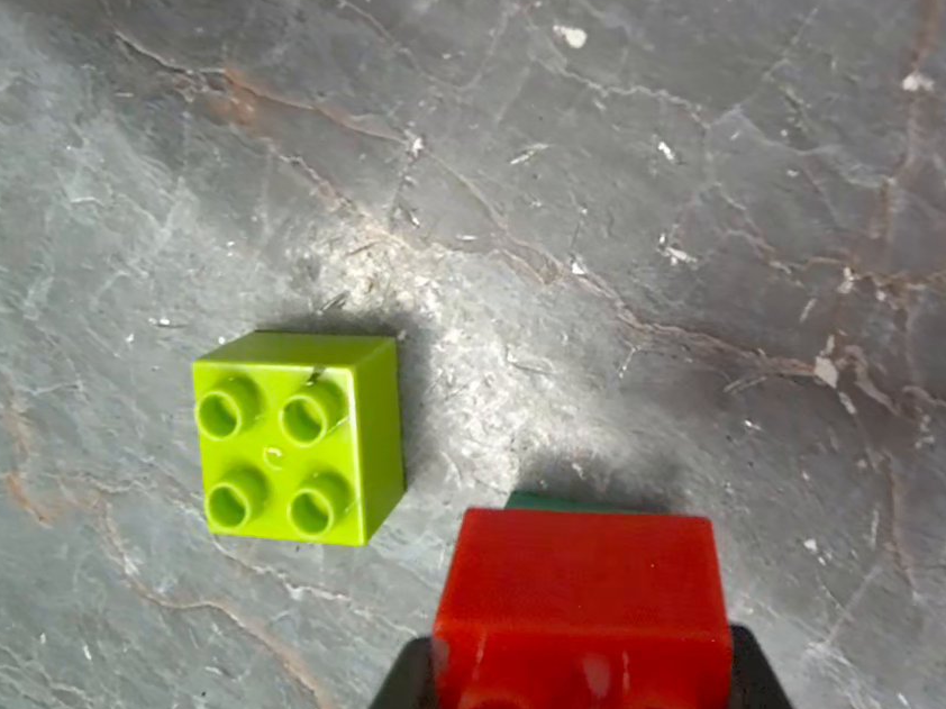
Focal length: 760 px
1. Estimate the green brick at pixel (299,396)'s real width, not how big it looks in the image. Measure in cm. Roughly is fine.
4cm
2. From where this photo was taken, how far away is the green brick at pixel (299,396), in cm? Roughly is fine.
13cm
